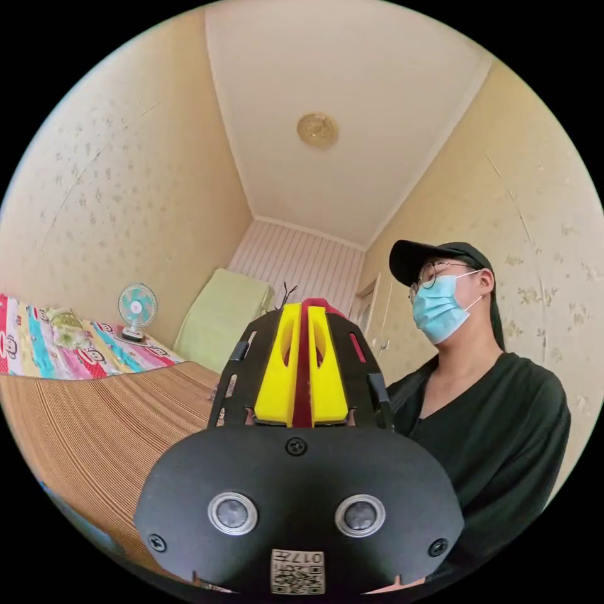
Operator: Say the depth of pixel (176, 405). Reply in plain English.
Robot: Roughly 0.80 metres.
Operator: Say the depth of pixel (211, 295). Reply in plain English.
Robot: Roughly 2.62 metres.
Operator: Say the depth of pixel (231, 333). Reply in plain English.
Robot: Roughly 2.53 metres.
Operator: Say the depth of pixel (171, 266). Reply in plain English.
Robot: Roughly 1.84 metres.
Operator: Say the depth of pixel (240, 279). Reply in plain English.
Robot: Roughly 2.81 metres.
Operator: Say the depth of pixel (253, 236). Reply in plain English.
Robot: Roughly 3.34 metres.
